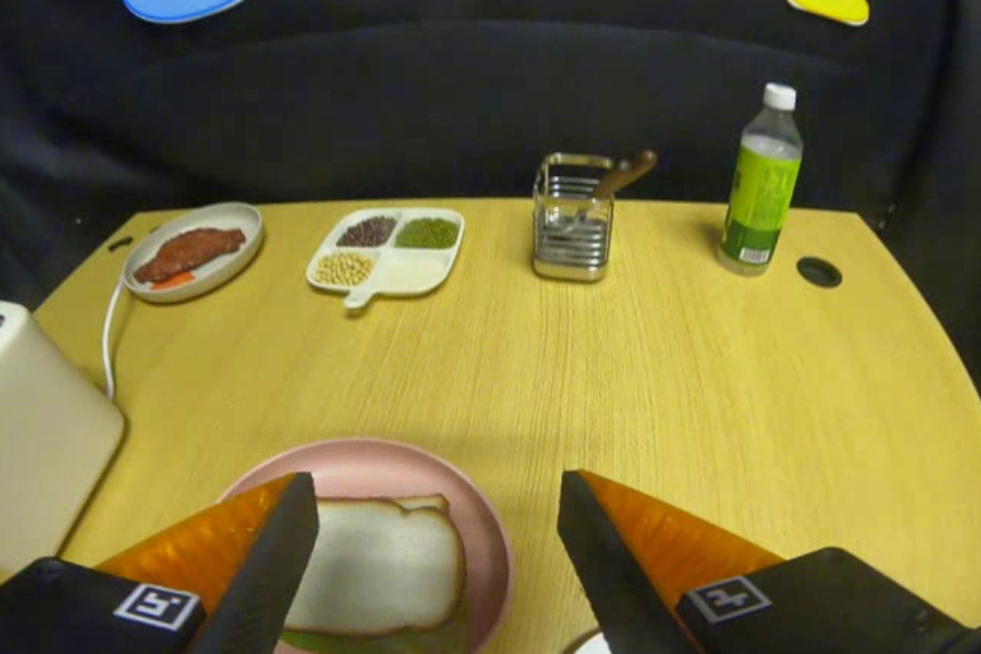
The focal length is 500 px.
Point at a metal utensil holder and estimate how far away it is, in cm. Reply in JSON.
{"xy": [574, 219], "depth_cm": 43.9}
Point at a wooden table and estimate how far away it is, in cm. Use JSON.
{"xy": [733, 394], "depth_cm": 32.8}
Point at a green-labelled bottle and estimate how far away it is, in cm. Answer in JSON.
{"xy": [761, 181], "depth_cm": 37.1}
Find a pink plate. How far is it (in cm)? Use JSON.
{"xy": [485, 523], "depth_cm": 26.7}
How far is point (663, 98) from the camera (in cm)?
53.8
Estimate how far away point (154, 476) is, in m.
0.333
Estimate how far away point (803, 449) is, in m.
0.271
